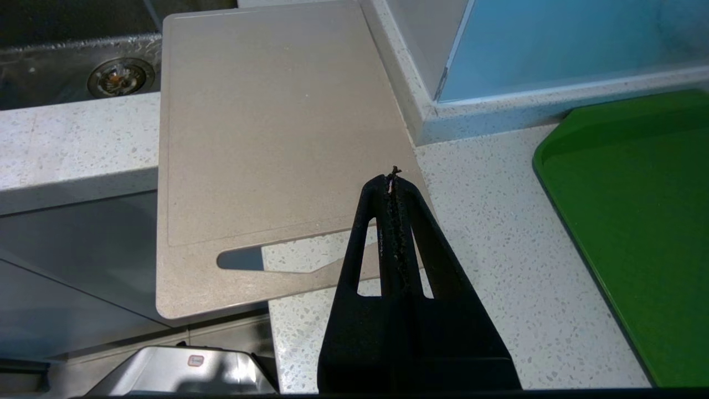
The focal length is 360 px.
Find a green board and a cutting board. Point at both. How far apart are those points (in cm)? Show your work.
Green board: pixel (637, 221), depth ≈ 34.5 cm
Cutting board: pixel (277, 139), depth ≈ 35.6 cm
Gap across the image ≈ 36.7 cm
Depth gap = 35.6 − 34.5 = 1.1 cm
Total distance = √(gap across the image² + depth gap²) = √(36.7² + 1.1²) = 36.7 cm
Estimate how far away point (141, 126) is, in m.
0.353
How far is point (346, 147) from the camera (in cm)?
36.0
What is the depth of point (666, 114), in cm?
39.7
